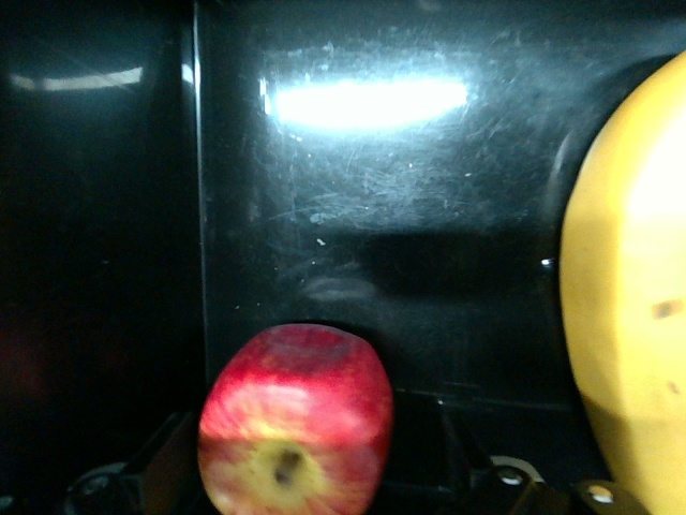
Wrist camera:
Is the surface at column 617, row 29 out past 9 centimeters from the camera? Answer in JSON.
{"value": true}
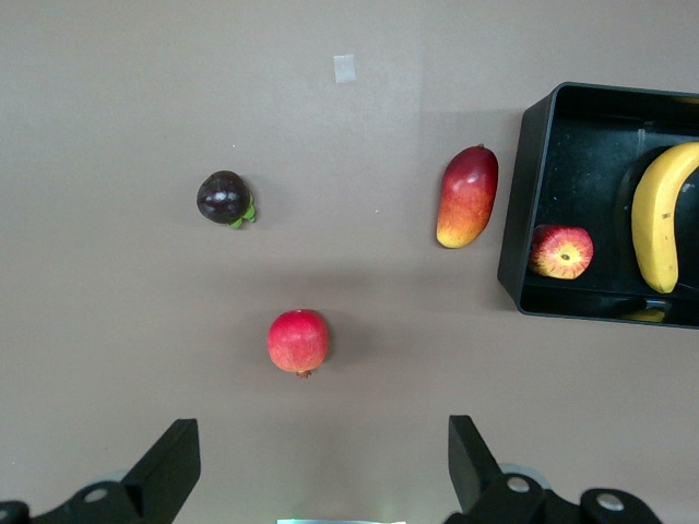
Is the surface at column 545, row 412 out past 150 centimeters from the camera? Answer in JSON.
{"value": false}
